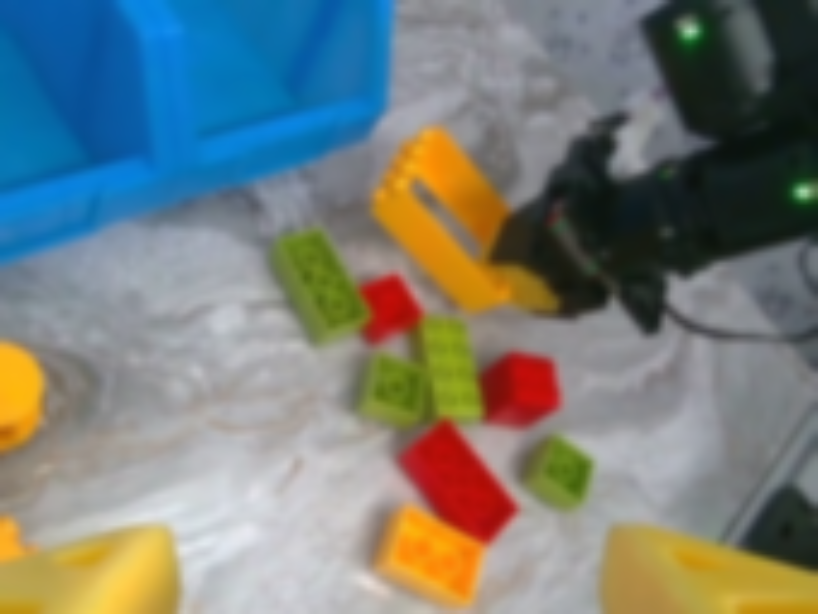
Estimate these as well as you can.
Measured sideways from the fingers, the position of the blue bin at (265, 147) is 3 inches to the left.
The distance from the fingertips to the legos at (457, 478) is 11 inches.
